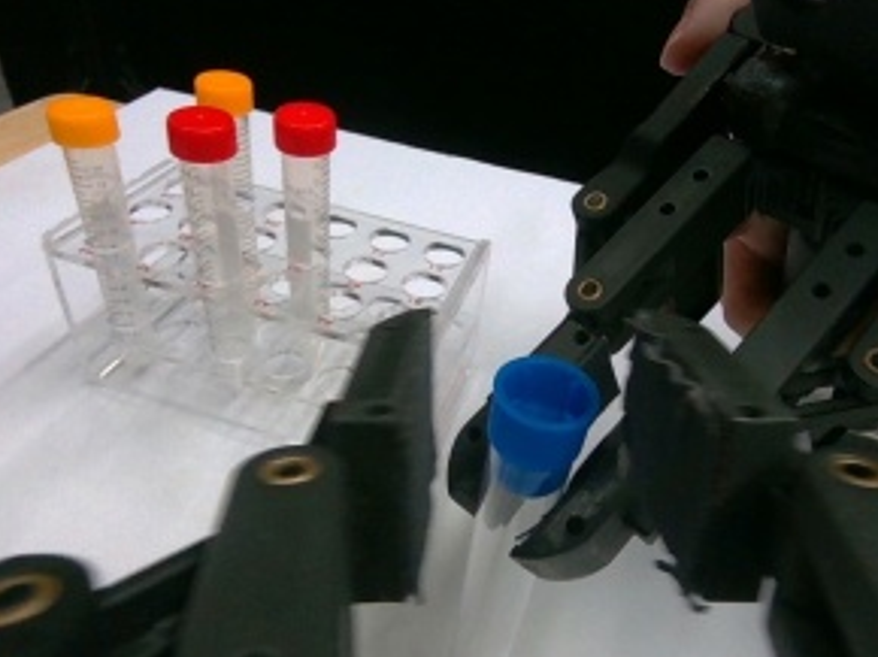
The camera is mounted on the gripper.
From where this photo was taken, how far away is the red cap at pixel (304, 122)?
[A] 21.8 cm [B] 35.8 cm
[A] 21.8 cm
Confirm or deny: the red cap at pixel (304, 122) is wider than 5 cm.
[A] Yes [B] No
[B] No
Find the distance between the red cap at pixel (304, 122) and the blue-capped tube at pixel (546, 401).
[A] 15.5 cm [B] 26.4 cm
[A] 15.5 cm
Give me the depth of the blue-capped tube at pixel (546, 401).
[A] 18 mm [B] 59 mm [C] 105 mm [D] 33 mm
[C] 105 mm
